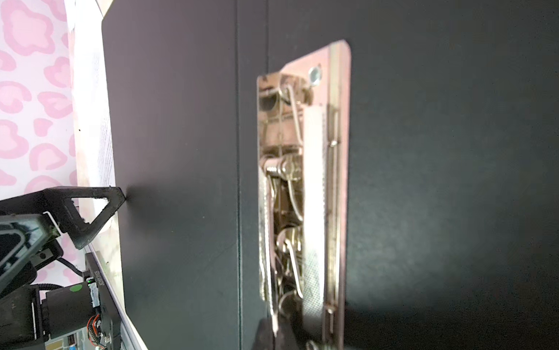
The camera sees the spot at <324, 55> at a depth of 0.076m.
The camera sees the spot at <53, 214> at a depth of 0.245m.
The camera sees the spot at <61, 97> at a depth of 0.538m.
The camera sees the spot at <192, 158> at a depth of 0.138m.
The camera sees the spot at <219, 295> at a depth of 0.127m.
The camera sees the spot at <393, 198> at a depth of 0.064m.
